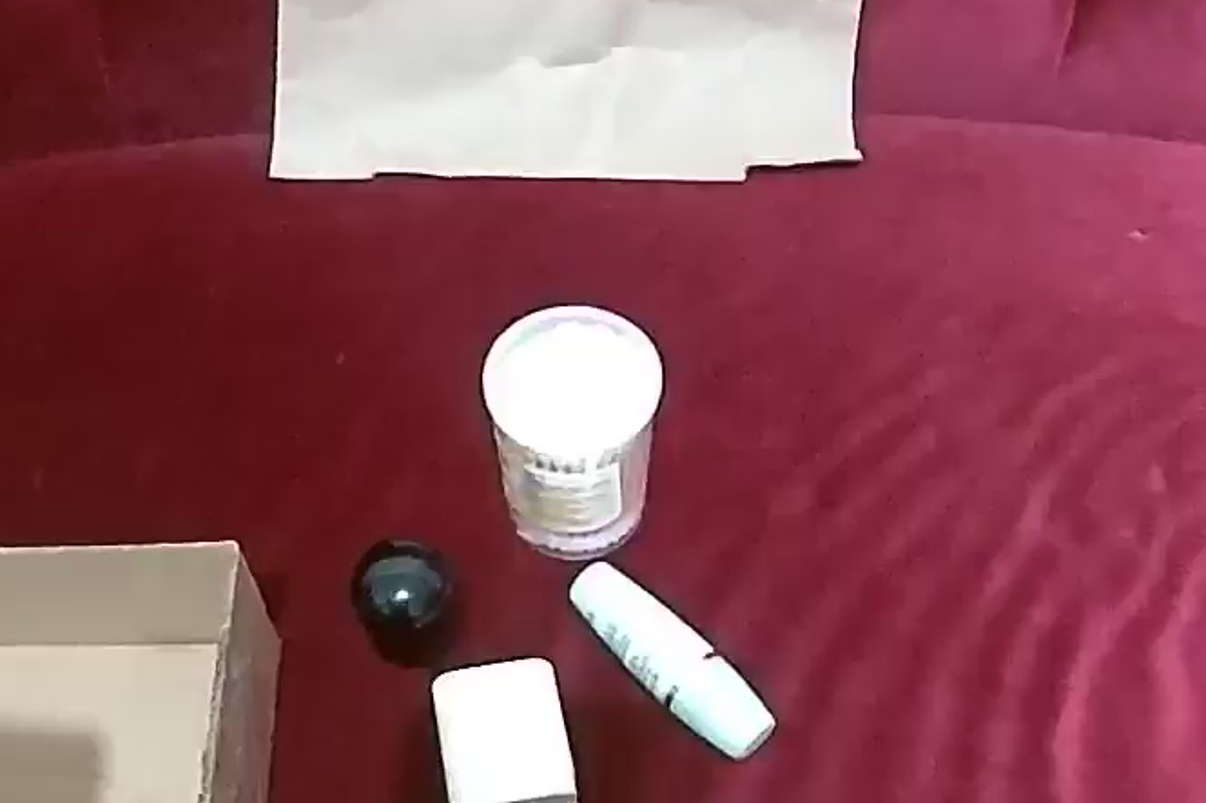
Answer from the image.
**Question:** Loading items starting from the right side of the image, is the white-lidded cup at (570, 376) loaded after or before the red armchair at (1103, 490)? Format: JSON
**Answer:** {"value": "after"}

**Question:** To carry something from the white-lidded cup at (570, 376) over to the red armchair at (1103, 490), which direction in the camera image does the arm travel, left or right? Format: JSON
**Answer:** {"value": "right"}

